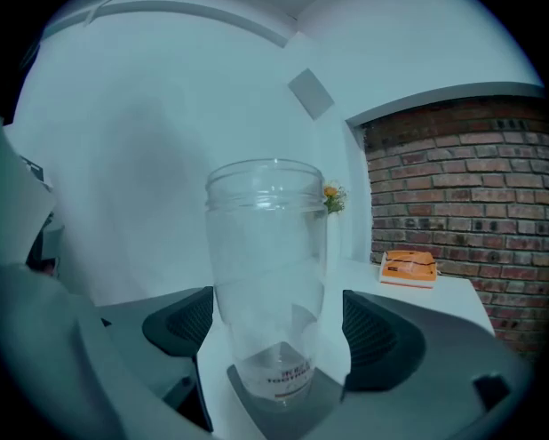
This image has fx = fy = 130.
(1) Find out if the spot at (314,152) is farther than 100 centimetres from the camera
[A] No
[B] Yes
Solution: [A] No
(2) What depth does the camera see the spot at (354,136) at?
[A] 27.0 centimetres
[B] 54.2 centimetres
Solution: [B] 54.2 centimetres
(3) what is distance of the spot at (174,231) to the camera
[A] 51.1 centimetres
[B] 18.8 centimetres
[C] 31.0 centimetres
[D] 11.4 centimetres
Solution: [C] 31.0 centimetres
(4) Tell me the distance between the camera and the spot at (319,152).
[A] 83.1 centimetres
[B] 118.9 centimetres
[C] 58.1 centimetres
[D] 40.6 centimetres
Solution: [C] 58.1 centimetres
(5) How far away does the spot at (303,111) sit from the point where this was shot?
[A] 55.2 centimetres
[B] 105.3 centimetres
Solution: [A] 55.2 centimetres
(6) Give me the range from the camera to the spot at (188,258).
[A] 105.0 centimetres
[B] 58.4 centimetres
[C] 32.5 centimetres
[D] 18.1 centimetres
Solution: [C] 32.5 centimetres
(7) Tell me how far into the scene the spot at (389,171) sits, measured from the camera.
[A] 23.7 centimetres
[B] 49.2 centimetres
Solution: [B] 49.2 centimetres
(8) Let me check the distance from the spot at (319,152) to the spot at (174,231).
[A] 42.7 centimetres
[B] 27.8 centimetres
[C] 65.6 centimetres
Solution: [C] 65.6 centimetres
